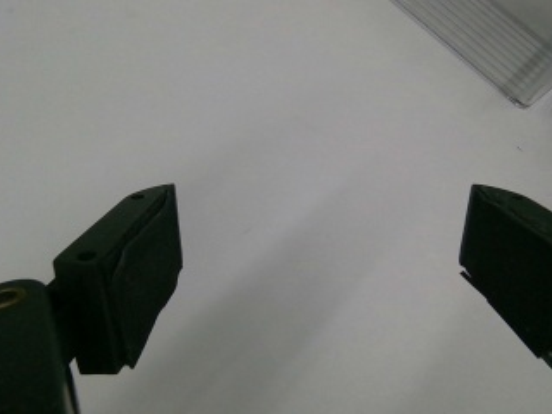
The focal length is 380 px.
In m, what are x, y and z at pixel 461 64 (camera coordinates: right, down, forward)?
(0.144, -0.111, 0.281)

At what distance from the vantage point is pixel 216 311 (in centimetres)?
17.3

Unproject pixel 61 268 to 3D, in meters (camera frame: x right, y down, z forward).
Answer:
(-0.038, 0.011, 0.069)

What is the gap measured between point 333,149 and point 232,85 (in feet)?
0.24

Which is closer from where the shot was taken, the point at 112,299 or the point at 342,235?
the point at 112,299

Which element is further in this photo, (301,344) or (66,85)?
(66,85)

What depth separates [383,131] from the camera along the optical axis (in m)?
0.24

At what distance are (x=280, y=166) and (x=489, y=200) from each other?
13.7 cm

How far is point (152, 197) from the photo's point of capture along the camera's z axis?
92mm

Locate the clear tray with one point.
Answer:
(526, 35)

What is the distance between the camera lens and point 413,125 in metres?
0.24

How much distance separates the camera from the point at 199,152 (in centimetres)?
20.7

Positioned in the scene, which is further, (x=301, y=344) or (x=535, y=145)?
(x=535, y=145)

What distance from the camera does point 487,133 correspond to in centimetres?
25.5

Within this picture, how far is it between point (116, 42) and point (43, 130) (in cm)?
7.1

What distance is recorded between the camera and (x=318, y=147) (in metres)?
0.22

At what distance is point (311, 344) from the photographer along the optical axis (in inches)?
6.86

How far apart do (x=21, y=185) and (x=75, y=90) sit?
61 millimetres
